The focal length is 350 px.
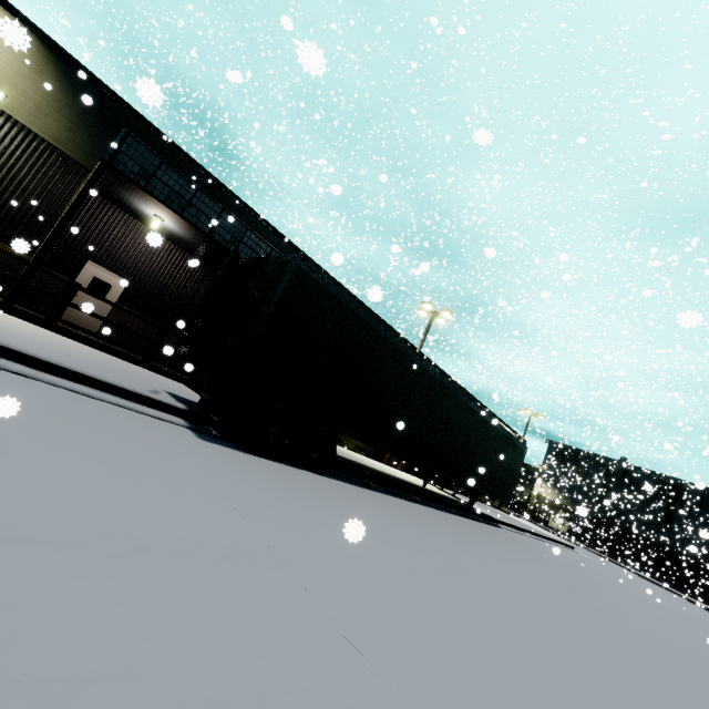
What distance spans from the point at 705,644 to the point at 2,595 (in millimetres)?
15137

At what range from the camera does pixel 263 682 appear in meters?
1.67

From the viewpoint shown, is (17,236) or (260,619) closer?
(260,619)

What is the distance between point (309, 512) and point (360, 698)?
9.83 feet

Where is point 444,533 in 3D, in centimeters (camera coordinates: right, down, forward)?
(206, 407, 807)

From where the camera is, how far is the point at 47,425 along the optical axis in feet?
11.7

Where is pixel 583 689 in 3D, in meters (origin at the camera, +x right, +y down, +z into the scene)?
(2.05, 3.01, 3.18)

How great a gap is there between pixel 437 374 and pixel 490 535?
5771mm

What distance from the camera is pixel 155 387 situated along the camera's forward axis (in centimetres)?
805

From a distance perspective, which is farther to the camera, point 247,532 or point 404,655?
point 247,532

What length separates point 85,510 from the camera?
94.7 inches

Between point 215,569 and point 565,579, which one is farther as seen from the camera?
point 565,579

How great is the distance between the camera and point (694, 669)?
598 centimetres

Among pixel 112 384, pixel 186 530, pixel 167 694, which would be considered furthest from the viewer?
pixel 112 384

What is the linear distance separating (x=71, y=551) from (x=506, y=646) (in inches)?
147

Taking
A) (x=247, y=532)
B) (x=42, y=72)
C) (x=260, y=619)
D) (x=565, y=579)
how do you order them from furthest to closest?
(x=42, y=72) > (x=565, y=579) > (x=247, y=532) > (x=260, y=619)

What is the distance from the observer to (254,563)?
2.73 meters

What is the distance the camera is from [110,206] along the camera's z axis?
46.2 ft

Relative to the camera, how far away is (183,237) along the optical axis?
14.2 metres

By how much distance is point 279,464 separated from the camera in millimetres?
7164

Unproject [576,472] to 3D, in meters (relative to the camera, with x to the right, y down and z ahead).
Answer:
(41.82, 22.22, 66.75)

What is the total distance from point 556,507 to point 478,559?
7353 cm

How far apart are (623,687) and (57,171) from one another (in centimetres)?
1739
